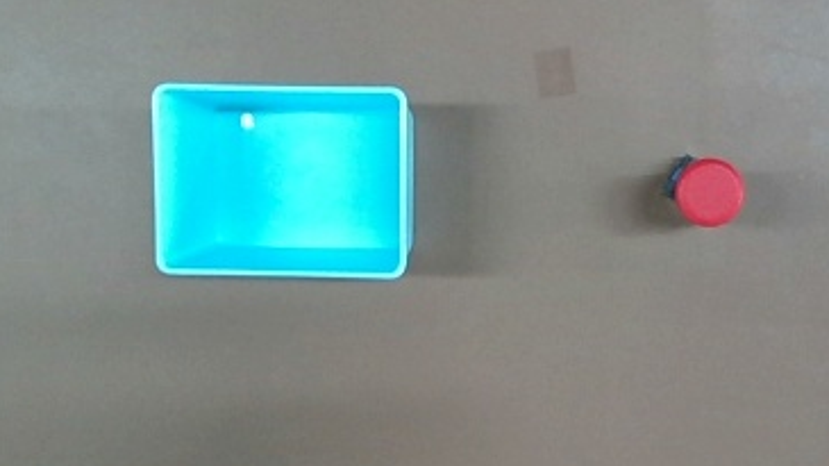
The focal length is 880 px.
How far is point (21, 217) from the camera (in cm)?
57.0
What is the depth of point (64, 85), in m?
0.562
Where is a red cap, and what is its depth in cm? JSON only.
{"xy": [709, 192], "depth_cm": 49.4}
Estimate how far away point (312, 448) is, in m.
0.587
